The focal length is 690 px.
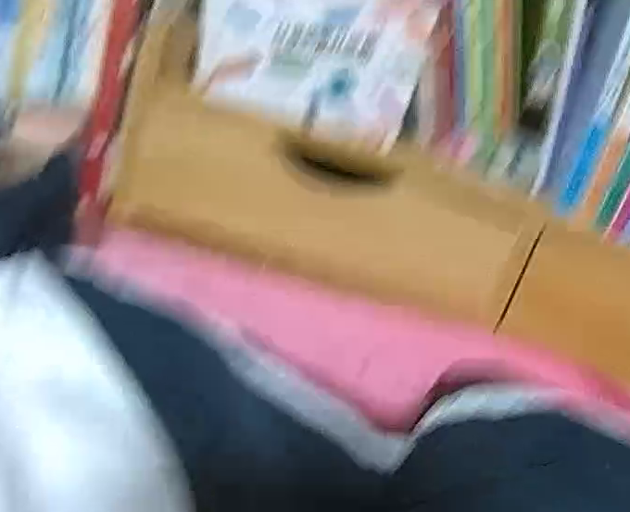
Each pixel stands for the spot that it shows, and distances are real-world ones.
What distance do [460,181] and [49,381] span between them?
0.265m

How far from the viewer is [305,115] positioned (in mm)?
388

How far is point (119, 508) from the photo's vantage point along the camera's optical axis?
15.8cm

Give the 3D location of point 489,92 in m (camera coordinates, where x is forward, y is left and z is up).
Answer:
(0.435, -0.112, 0.110)

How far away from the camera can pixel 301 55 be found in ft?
1.241

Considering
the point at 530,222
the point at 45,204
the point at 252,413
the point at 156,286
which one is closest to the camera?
the point at 252,413

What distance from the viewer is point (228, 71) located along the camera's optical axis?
1.247 ft

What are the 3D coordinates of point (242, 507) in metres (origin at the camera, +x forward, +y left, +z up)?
(0.167, 0.018, -0.063)

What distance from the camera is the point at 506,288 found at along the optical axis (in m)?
0.399

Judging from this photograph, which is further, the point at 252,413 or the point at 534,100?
the point at 534,100

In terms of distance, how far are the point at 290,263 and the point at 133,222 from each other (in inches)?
3.77

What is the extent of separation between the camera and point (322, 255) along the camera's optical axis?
0.398m

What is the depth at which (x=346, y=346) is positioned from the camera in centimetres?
32.9

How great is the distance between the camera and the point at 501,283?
15.69 inches

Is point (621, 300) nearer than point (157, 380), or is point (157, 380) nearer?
point (157, 380)

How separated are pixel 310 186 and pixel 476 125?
0.127 meters
